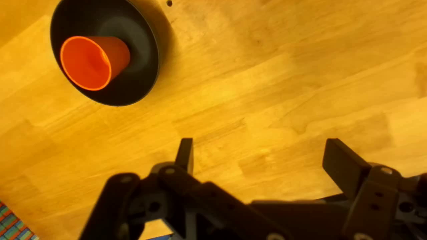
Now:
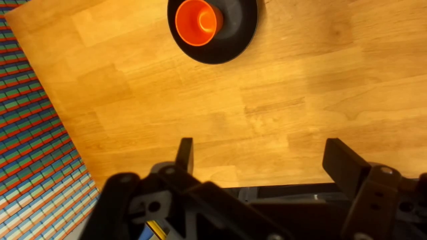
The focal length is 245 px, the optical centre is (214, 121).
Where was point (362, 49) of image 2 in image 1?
[290, 54]
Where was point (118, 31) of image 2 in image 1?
[21, 83]
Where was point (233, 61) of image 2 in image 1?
[155, 94]
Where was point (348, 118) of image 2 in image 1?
[297, 132]
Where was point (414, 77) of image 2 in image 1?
[355, 75]
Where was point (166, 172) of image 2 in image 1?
on the gripper
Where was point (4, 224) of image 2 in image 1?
out of view
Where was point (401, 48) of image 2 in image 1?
[331, 46]
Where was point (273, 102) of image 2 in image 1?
[212, 129]
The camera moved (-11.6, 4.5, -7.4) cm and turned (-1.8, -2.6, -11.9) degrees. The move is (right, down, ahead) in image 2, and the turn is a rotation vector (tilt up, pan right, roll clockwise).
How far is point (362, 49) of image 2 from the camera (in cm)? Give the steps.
In image 1: (290, 54)
Lens distortion: small
Without the rotation = (290, 54) rotated by (1.8, 2.6, 11.9) degrees = (316, 63)
Shift in x = 316 - 362 = -46 px
Pixels from centre = 316 - 214 = 102 px
Depth = (focal length * move right - pixels from centre * move ahead) / shift = (245 * (-11.6) - 102 * (-7.4)) / (-46) = (-2842 - (-754.8)) / (-46) = -2087.2 / (-46) = 45.4 cm
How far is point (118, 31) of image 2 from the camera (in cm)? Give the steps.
In image 1: (21, 83)
Lens distortion: small
Without the rotation = (21, 83) rotated by (1.8, 2.6, 11.9) degrees = (49, 40)
Shift in x = 49 - 118 = -69 px
Pixels from centre = 49 - 214 = -165 px
Depth = (focal length * move right - pixels from centre * move ahead) / shift = (245 * (-11.6) - (-165) * (-7.4)) / (-69) = (-2842 - 1221) / (-69) = -4063 / (-69) = 58.9 cm
